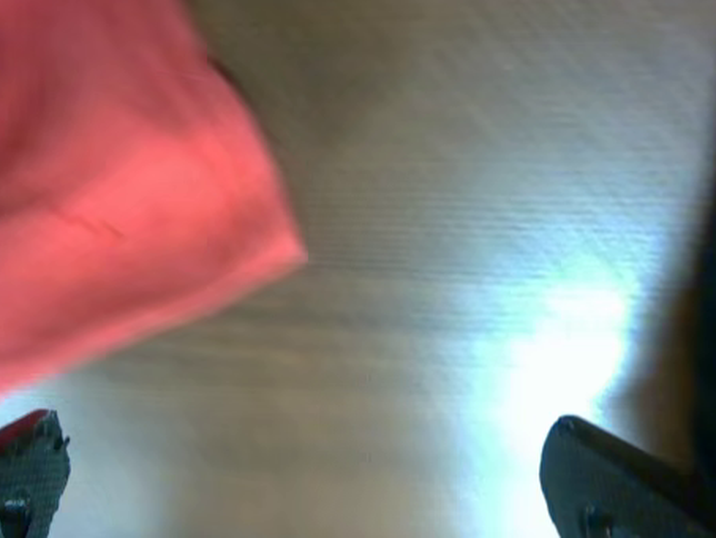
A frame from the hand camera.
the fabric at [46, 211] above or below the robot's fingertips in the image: Above
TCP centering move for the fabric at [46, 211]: Left: 8 cm and up: 2 cm
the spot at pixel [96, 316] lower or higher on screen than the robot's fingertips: Higher
